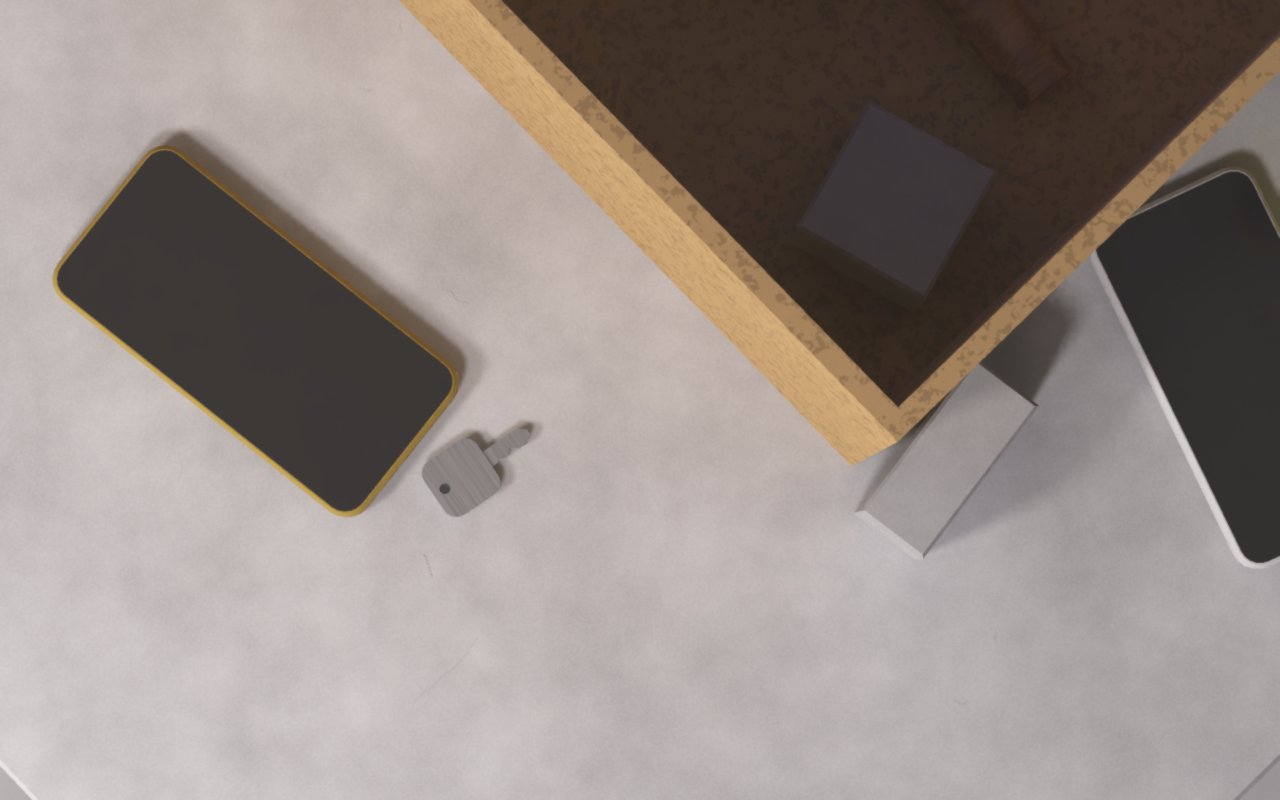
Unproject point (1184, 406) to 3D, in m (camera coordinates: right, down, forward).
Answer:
(0.202, 0.002, 1.107)

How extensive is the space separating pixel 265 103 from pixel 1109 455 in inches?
13.54

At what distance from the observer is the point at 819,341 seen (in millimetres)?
897

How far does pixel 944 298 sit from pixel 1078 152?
7.5cm

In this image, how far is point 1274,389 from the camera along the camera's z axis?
110.7cm

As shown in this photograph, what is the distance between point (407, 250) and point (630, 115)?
98mm

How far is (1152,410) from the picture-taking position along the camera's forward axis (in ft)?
3.659

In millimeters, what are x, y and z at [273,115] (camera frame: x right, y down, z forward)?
(-138, -107, 1124)

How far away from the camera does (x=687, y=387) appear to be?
1117mm

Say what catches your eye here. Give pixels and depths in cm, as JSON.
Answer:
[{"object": "block", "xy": [946, 460], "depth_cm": 107.8}]

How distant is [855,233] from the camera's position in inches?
41.89

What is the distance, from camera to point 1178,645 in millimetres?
1110

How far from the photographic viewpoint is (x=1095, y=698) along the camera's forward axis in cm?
111.0

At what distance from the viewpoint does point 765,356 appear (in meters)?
1.042

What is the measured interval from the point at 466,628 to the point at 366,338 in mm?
115
